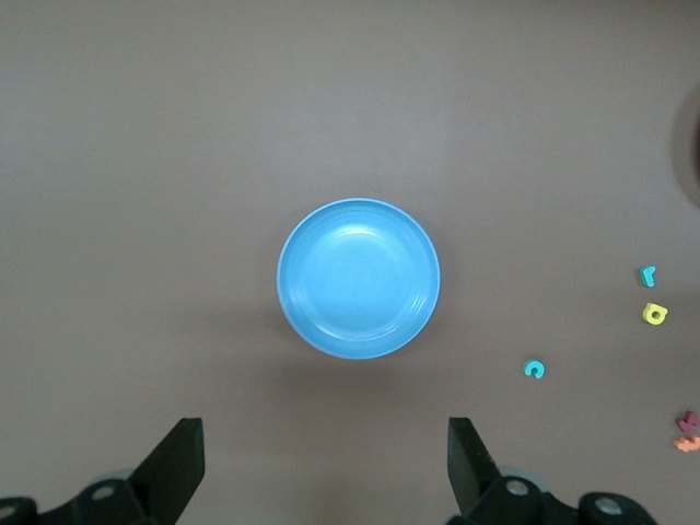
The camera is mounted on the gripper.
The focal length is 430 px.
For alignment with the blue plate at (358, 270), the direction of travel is right.
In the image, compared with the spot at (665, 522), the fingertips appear higher.
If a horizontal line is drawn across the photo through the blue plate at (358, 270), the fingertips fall below it.
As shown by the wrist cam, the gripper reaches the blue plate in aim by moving up.
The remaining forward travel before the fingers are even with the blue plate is 37.4 centimetres.
